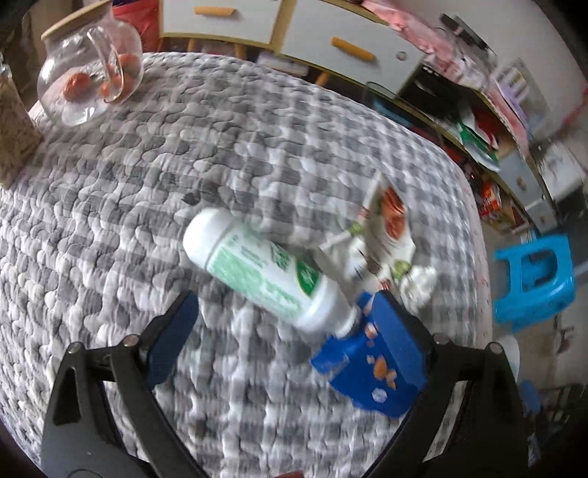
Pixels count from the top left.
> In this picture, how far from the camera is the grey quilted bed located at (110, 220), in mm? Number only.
129
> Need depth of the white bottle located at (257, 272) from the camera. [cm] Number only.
11.5
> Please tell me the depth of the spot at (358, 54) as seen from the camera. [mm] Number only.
427
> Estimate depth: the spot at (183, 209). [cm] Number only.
14.8
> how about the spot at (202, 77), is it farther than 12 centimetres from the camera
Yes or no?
Yes.
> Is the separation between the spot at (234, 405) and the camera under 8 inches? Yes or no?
Yes.
